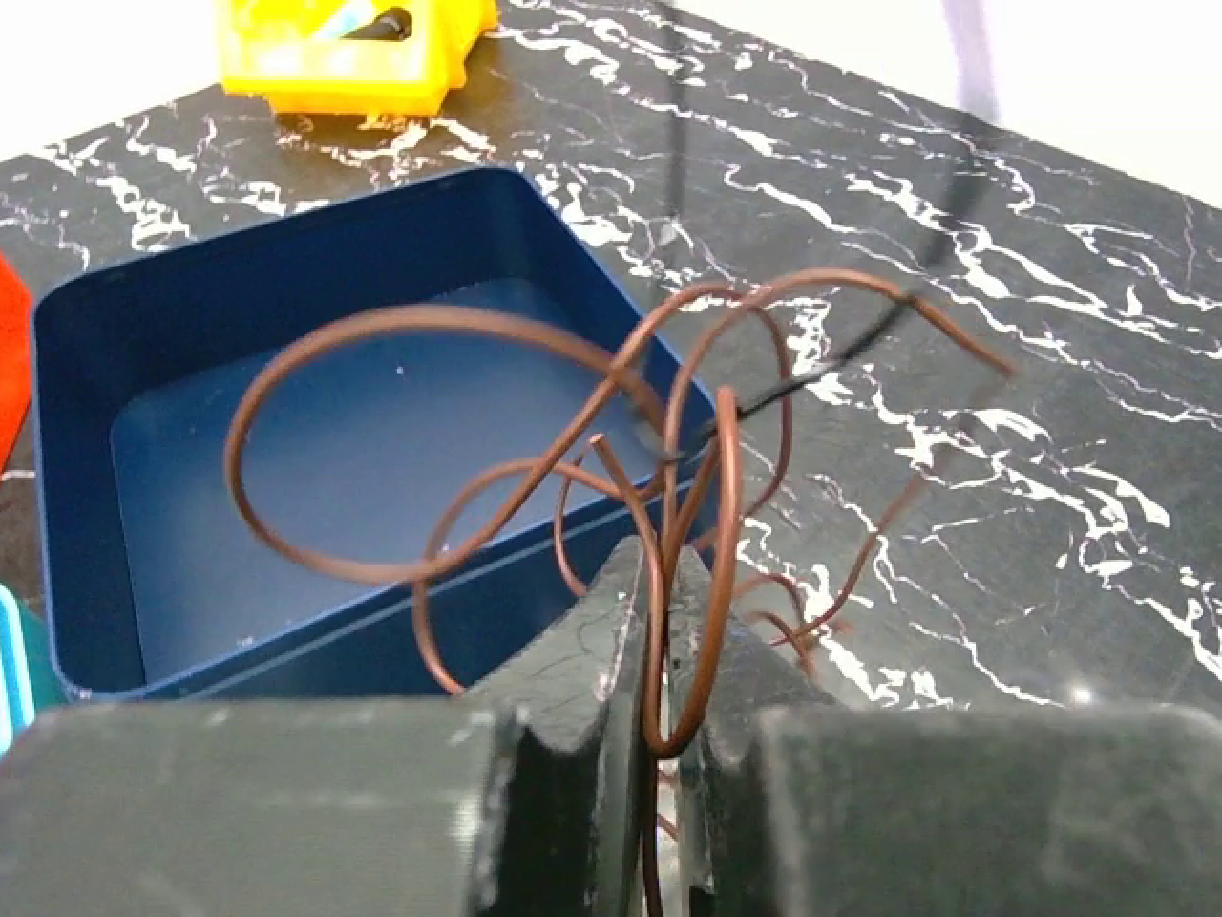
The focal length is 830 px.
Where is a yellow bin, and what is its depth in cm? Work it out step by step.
Location: (323, 75)
Endpoints: (220, 58), (464, 58)
Size in pixels = 464 − 220 = 244 px
Actual size ≈ 13.2 cm
Distance = focal length × actual size / size in pixels = 830 × 13.2 / 244 = 44.9 cm
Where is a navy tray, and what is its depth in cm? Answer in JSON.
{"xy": [182, 606], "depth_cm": 26.4}
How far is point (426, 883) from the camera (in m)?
0.030
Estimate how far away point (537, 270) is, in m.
0.361
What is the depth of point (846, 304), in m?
0.369
